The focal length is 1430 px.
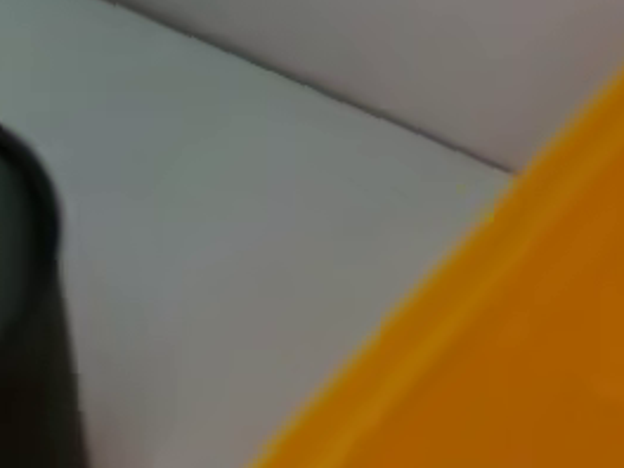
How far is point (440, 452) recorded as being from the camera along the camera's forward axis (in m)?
0.308

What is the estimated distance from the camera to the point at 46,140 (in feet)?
1.481

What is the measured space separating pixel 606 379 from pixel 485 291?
0.425 ft

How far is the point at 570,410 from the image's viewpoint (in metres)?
0.391

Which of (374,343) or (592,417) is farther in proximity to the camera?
(592,417)

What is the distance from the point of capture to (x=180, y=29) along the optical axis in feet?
1.617

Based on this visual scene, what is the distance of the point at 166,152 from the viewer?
1.476 ft

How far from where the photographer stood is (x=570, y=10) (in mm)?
396

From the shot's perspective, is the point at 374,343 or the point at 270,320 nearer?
the point at 374,343

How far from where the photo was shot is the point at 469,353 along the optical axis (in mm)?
286

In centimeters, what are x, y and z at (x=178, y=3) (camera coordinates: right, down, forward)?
(-4.6, -7.9, 48.5)

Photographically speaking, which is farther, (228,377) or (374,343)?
(228,377)

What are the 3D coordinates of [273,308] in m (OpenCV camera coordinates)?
(-0.011, 0.021, 0.413)

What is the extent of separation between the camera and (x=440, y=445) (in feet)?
0.997

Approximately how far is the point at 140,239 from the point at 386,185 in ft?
0.257

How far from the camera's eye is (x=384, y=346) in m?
0.260

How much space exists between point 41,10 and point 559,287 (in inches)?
9.49

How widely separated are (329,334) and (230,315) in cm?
2.9

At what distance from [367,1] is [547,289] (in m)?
0.150

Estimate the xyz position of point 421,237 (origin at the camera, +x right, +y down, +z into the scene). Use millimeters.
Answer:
(33, 1, 432)

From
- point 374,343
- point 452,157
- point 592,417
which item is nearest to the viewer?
point 374,343

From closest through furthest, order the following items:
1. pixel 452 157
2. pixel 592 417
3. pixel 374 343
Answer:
pixel 374 343 < pixel 592 417 < pixel 452 157
